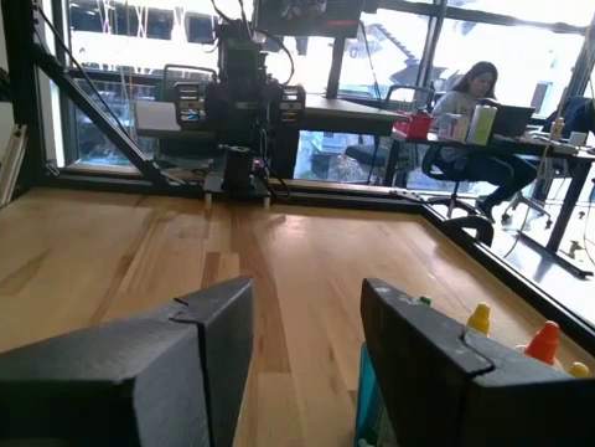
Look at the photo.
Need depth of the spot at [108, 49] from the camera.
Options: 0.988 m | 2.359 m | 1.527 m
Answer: 2.359 m
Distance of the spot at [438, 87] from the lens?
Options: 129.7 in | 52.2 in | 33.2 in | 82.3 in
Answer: 129.7 in
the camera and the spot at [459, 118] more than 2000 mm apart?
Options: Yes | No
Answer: Yes
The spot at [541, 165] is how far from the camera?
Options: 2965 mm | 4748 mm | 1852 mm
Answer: 2965 mm
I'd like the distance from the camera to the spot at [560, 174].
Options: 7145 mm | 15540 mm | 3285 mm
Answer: 3285 mm
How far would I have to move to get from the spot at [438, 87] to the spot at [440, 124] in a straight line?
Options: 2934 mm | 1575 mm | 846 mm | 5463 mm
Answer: 846 mm
